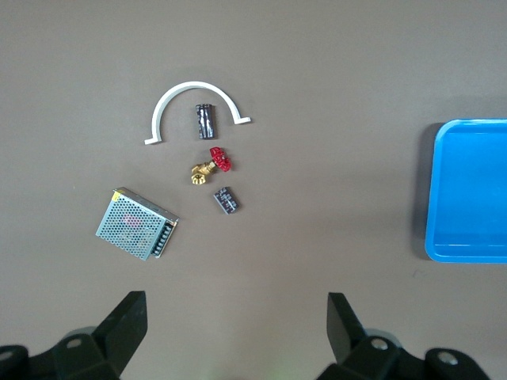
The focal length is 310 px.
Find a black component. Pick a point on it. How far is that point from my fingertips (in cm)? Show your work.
Where the fingertips would meet: pixel (236, 309), depth ≈ 16.4 cm
Black component: pixel (204, 110), depth ≈ 55.5 cm
Forward = object depth − fingertip depth = 55.5 − 16.4 = 39.1 cm
Right of the fingertips ≈ -8.2 cm
Down from the fingertips ≈ -21.2 cm
Total distance = √(forward² + right² + down²) = √(39.1² + (-8.2)² + (-21.2)²) = 45.2 cm
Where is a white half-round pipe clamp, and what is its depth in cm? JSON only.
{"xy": [185, 86], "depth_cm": 55.3}
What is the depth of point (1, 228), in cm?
63.4
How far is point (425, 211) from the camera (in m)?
0.591
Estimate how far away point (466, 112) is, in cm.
55.6
